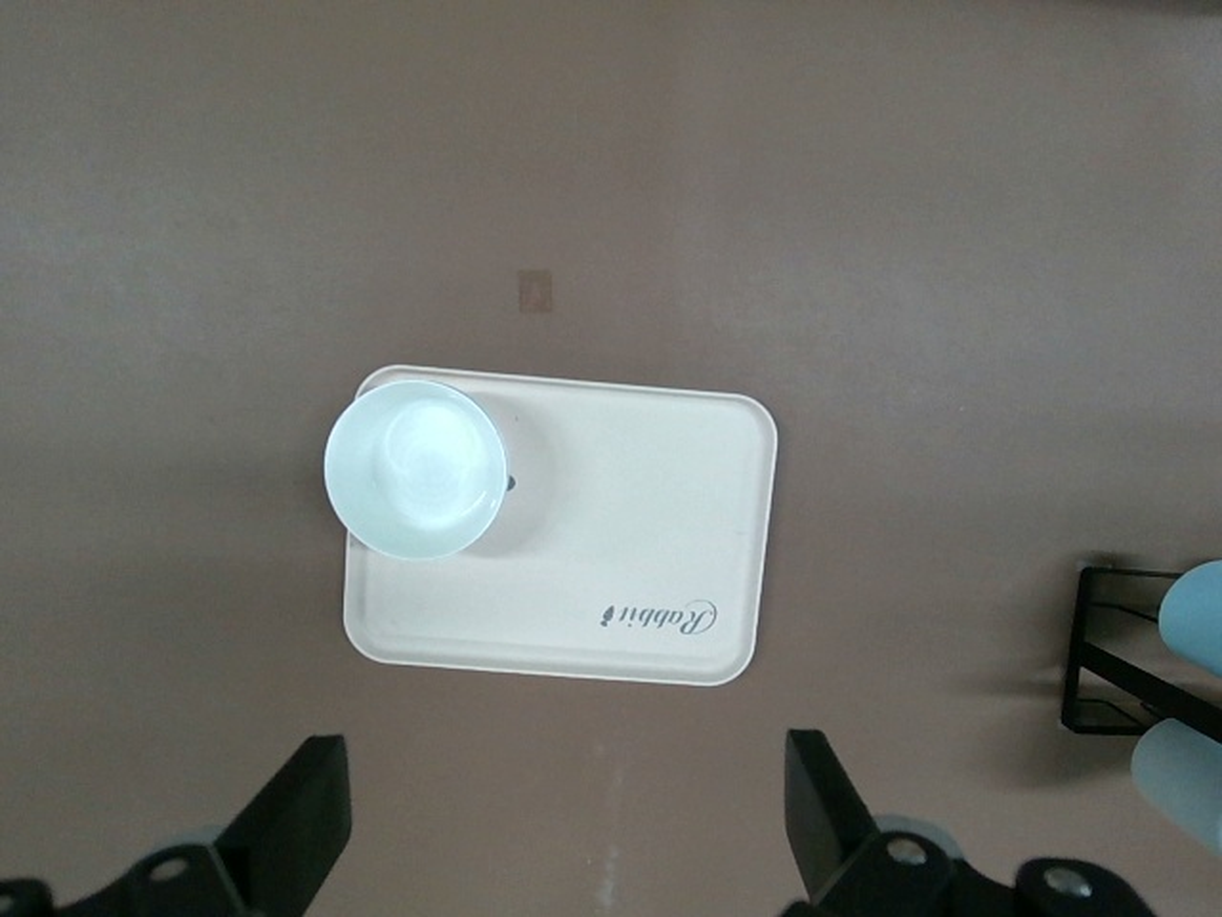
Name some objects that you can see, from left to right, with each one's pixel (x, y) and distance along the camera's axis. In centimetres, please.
- white bowl: [415, 469], 52.5 cm
- white rectangular tray: [629, 539], 55.5 cm
- black metal rack: [1102, 593], 57.1 cm
- light blue cup: [1177, 768], 48.0 cm

